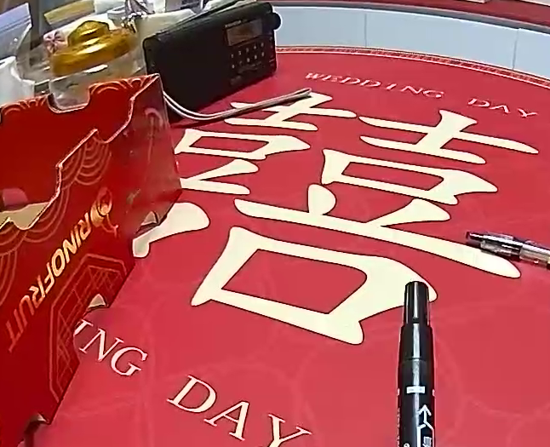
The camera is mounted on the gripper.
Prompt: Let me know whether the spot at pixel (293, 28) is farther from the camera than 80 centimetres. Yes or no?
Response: Yes

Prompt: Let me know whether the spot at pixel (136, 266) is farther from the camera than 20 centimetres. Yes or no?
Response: Yes

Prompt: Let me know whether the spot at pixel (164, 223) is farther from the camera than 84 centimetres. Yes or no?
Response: No

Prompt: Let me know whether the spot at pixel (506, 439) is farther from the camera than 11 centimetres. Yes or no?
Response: Yes

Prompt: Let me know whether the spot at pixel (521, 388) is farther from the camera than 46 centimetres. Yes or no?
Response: No

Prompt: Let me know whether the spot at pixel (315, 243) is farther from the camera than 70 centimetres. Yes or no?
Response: No

